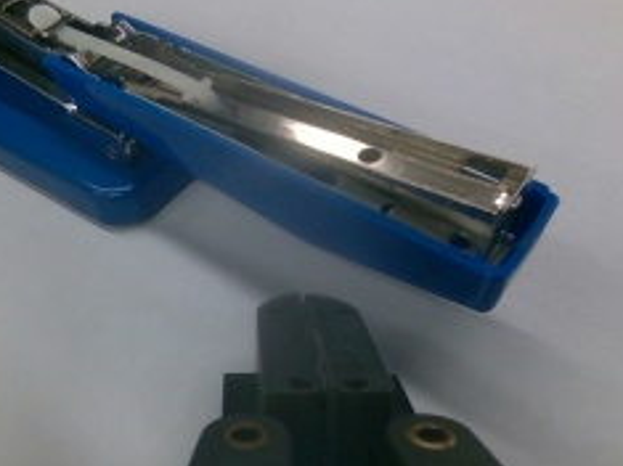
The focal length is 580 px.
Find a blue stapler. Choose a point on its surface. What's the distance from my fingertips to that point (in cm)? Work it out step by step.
Where the fingertips would meet: at (296, 339), depth ≈ 11.2 cm
Blue stapler: at (104, 107), depth ≈ 13.3 cm
Forward = object depth − fingertip depth = 13.3 − 11.2 = 2.1 cm
Right of the fingertips ≈ -4.3 cm
Down from the fingertips ≈ -5.3 cm
Straight-line distance = √(forward² + right² + down²) = √(2.1² + (-4.3)² + (-5.3)²) = 7.1 cm
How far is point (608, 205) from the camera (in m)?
0.144
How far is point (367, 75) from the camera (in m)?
0.177
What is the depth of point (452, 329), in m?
0.125
